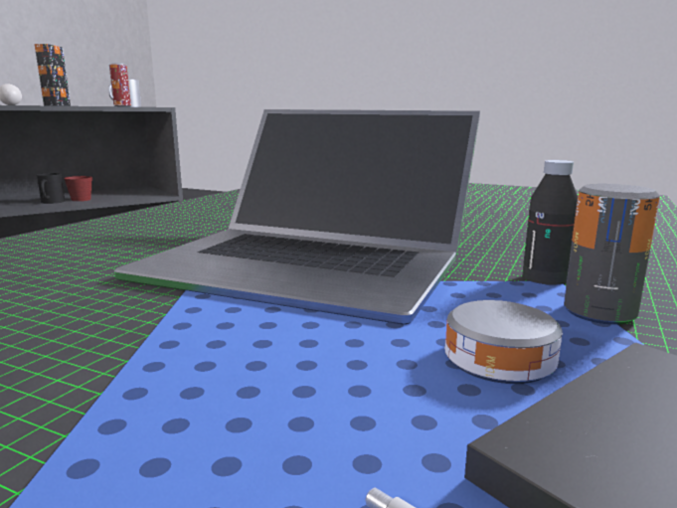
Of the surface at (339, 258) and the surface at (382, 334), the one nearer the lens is the surface at (382, 334).
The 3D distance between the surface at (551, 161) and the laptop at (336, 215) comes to 30.2 centimetres.
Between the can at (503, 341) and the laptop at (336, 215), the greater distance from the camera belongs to the laptop.
